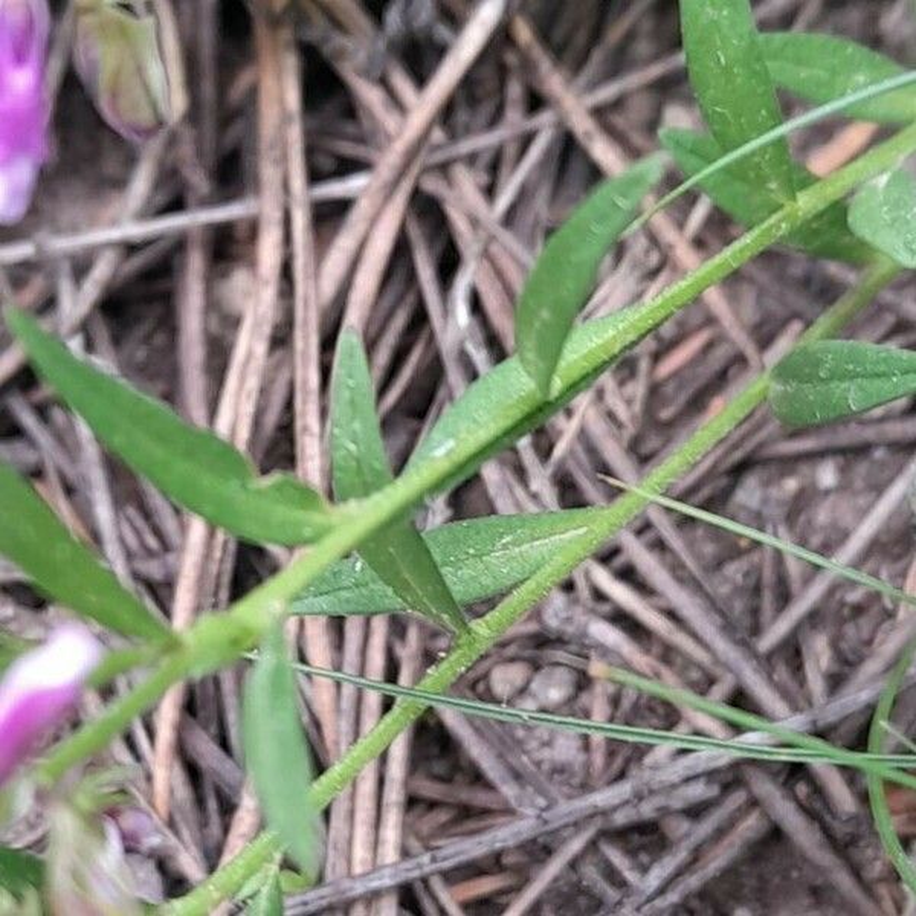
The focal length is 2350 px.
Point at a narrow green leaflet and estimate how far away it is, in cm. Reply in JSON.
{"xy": [177, 451], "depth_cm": 13.7}
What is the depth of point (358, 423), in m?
0.15
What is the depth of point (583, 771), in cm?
18.1
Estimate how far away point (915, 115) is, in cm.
17.9
